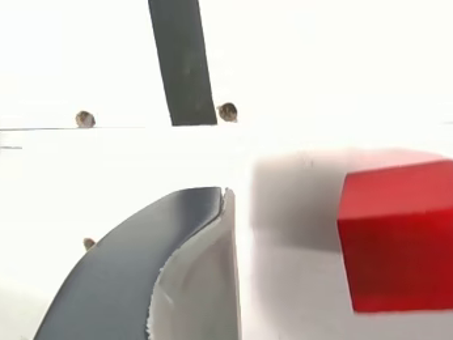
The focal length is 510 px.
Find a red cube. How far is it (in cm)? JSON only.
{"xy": [405, 237], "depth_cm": 16.7}
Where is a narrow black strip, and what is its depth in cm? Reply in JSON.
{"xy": [176, 25], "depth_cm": 19.0}
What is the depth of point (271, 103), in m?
0.196
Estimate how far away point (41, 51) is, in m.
0.210
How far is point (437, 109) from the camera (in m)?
0.181
